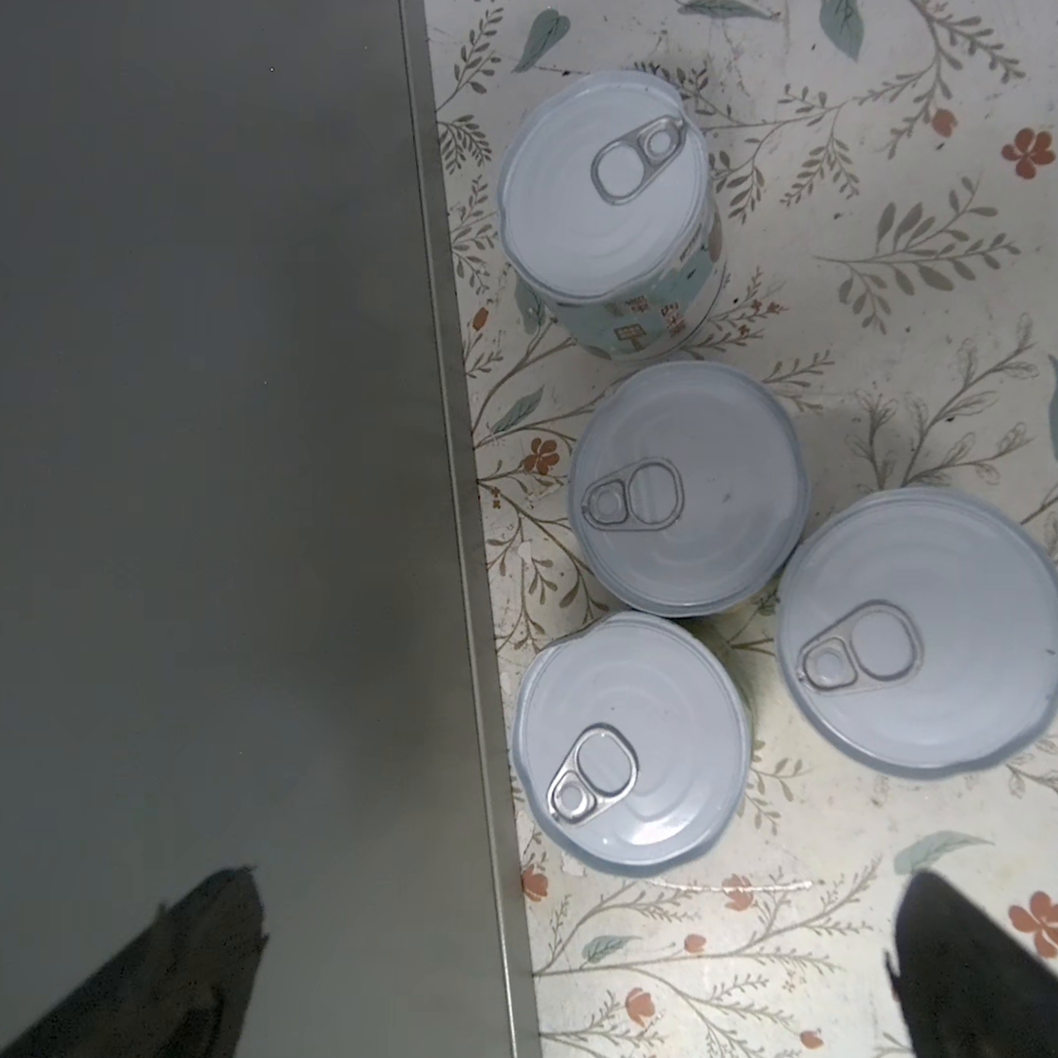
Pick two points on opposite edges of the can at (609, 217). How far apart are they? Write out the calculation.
Actual size ≈ 7.3 cm
Edges: (501, 235), (713, 201)
Size in the image = sqrt((713 - 501)^2 + (235 - 201)^2) = 215 px
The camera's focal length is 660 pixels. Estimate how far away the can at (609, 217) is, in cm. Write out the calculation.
Depth = focal length * actual size / size in the image = 660 * 7.3 / 215 = 22.4 cm
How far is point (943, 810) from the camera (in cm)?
22.7
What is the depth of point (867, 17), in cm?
26.0
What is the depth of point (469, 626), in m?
0.281
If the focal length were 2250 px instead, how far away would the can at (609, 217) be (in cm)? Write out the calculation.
Depth = focal length * actual size / size in the image = 2250 * 7.3 / 215 = 76.4 cm
